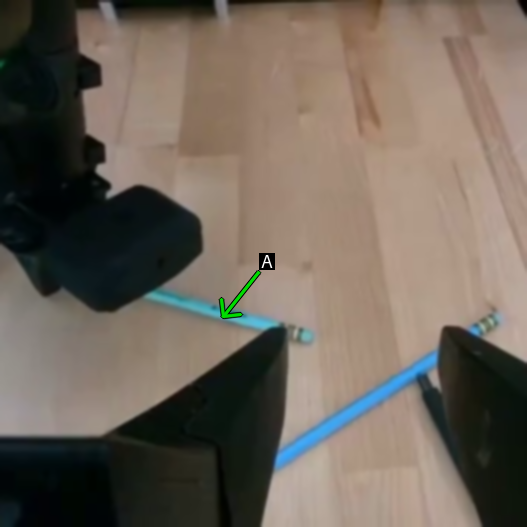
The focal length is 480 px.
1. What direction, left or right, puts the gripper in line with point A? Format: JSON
{"result": "left"}
